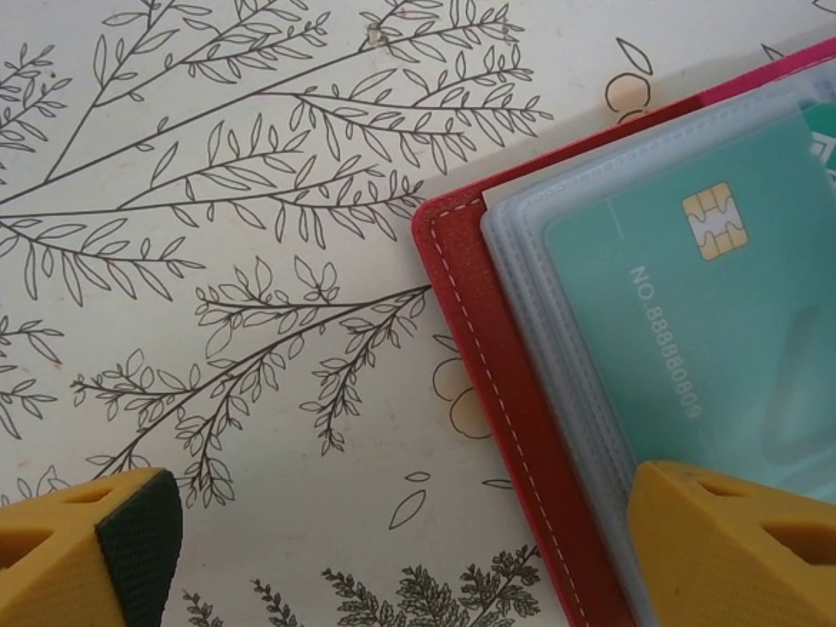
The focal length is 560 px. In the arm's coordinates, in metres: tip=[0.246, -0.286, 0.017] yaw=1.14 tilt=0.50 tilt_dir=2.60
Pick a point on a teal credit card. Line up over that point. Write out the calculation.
Teal credit card: at (706, 277)
Where the gripper would land: (399, 475)
Gap right in the image ≈ 0.051 m
Gap up in the image ≈ 0.035 m
Image right, in the arm's axes = (cos(yaw), sin(yaw)) = (cos(1.14), sin(1.14)) = (0.418, 0.909)
Image up, in the arm's axes = (-sin(yaw), cos(yaw)) = (-0.909, 0.418)
Move = gap right × image right + gap up × image up = 0.051 × (0.418, 0.909) + 0.035 × (-0.909, 0.418) = (-0.010, 0.061) m
New position = tip + move = (0.246, -0.286) + (-0.010, 0.061) = (0.236, -0.225) m
Distance to move = √((-0.010)² + 0.061²) = 0.062 m
Lined up already (within 0.02 m)? 0.062 ≥ 0.02, so no
